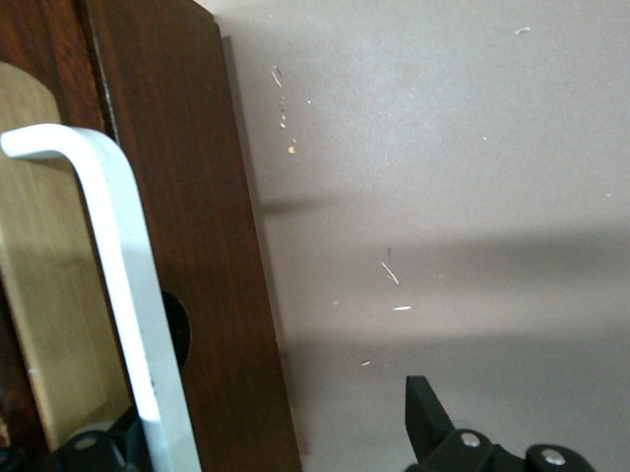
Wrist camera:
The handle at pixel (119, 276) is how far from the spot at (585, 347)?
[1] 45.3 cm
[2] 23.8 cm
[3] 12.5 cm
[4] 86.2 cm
[2] 23.8 cm
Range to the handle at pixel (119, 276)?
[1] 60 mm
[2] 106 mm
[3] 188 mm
[2] 106 mm
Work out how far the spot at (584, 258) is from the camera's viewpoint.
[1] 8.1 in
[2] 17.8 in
[1] 8.1 in
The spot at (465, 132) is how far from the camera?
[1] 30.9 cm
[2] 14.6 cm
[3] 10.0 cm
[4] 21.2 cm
[4] 21.2 cm
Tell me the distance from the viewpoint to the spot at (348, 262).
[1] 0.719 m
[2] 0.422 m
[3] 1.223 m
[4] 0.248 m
[4] 0.248 m
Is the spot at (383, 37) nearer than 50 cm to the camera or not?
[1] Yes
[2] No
[1] Yes
